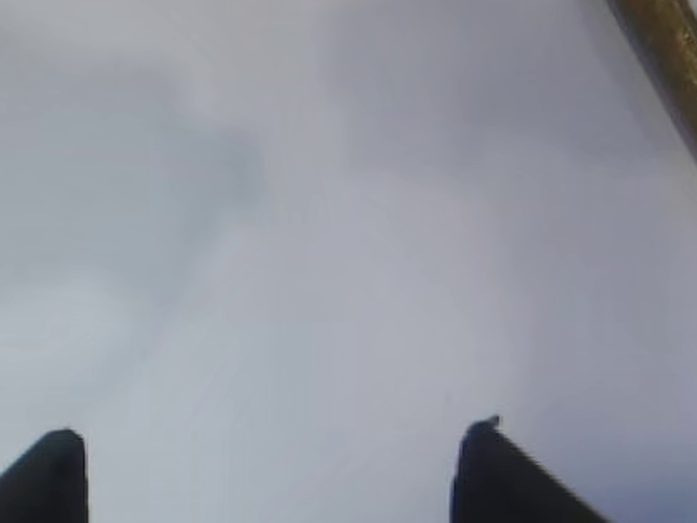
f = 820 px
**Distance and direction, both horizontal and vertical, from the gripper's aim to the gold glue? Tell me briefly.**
It needs 0.107 m to the right and 0.049 m up.

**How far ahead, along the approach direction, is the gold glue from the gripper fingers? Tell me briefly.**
Something like 0.125 m.

